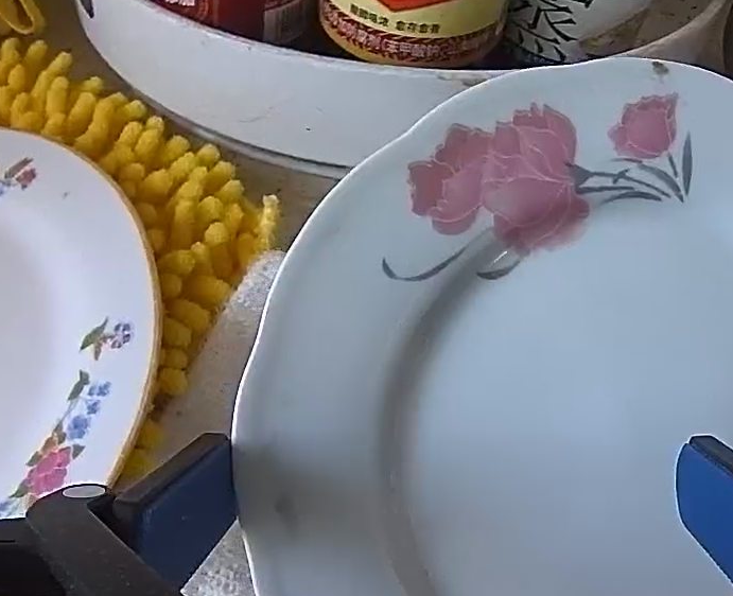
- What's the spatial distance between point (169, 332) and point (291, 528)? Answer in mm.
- 93 mm
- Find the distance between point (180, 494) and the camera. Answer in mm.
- 118 mm
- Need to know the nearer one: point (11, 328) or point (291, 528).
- Point (291, 528)
